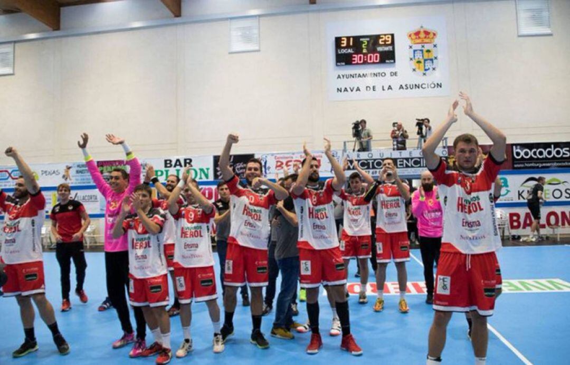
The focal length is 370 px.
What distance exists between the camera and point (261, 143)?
15289 mm

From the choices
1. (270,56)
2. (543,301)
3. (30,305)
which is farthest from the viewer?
(270,56)

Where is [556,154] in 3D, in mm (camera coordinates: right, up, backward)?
(10262, 1049, -13844)

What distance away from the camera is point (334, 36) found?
15.1m

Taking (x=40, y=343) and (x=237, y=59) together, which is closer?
(x=40, y=343)

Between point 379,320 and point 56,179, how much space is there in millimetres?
15148

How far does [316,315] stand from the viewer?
4219 mm

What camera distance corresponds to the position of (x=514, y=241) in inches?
506

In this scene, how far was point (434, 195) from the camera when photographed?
19.5 feet

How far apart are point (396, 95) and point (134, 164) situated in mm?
12698

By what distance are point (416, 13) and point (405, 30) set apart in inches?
32.5

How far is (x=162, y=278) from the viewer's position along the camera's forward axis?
160 inches

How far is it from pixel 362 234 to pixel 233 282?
2.45m

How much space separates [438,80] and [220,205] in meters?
12.2

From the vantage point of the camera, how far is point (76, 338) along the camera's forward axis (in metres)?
4.82

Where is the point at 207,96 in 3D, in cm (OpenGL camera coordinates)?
(-333, 367, -1565)

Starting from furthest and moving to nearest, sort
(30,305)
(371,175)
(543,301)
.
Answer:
(371,175) → (543,301) → (30,305)

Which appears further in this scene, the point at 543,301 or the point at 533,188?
the point at 533,188

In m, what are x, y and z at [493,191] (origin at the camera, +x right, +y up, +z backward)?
(1.78, -0.07, -3.12)

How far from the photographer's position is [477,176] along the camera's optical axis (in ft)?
10.0

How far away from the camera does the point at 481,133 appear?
1452 centimetres

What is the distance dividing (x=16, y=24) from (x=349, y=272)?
18873 mm

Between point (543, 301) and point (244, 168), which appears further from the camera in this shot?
point (244, 168)
